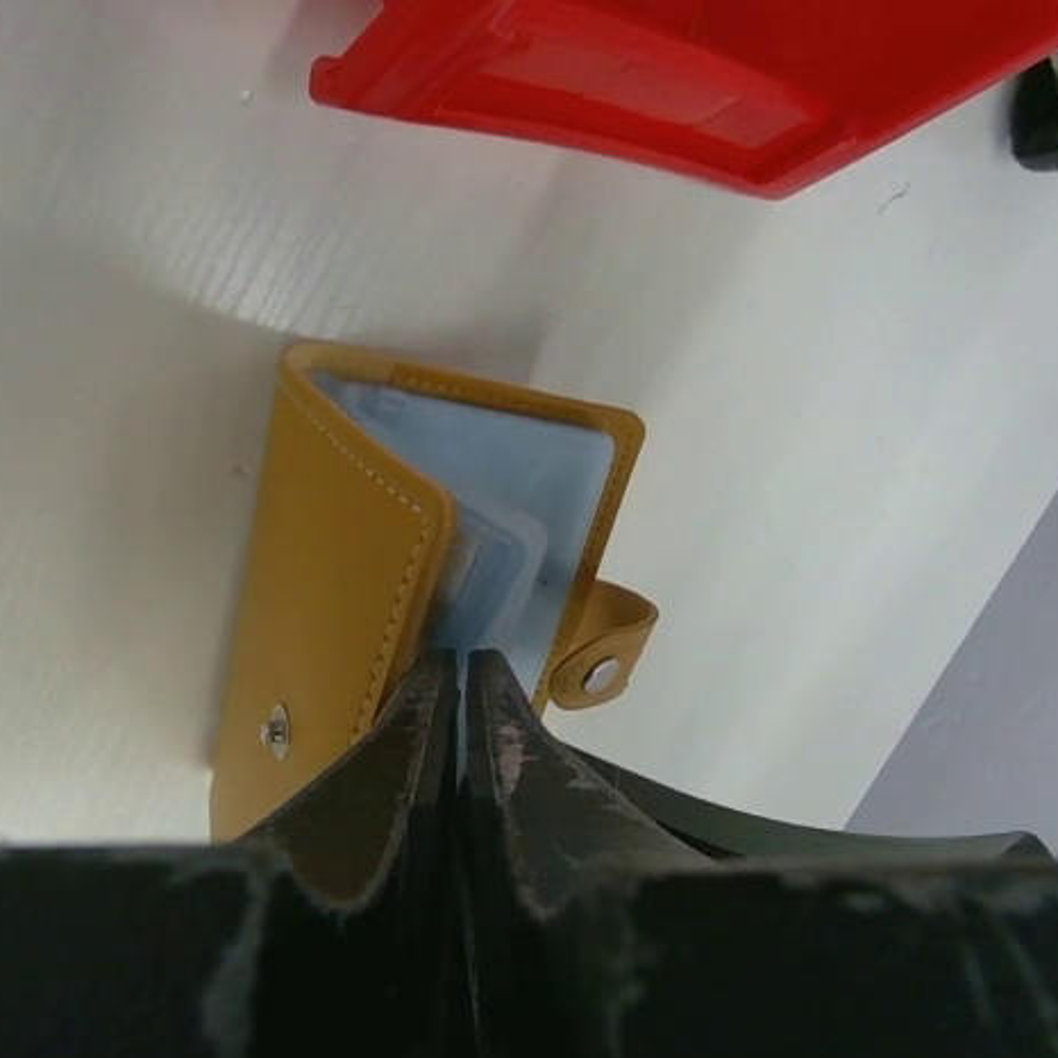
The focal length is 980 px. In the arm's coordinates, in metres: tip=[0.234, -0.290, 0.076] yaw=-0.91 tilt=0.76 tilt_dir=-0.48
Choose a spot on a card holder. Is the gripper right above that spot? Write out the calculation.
Card holder: at (439, 493)
Going straight down, the gripper lands at: (311, 557)
Gap right in the image ≈ 0.001 m
Gap up in the image ≈ 0.028 m
Image right, in the arm's axes = (cos(yaw), sin(yaw)) = (cos(-0.91), sin(-0.91)) = (0.614, -0.790)
Image up, in the arm's axes = (-sin(yaw), cos(yaw)) = (0.790, 0.614)
Move = gap right × image right + gap up × image up = 0.001 × (0.614, -0.790) + 0.028 × (0.790, 0.614) = (0.023, 0.016) m
Goal = tip + move = (0.234, -0.290) + (0.023, 0.016) = (0.257, -0.274) m
Length of the move = √(0.023² + 0.016²) = 0.028 m
Lined up (within 0.02 m)? 0.028 ≥ 0.02, so no
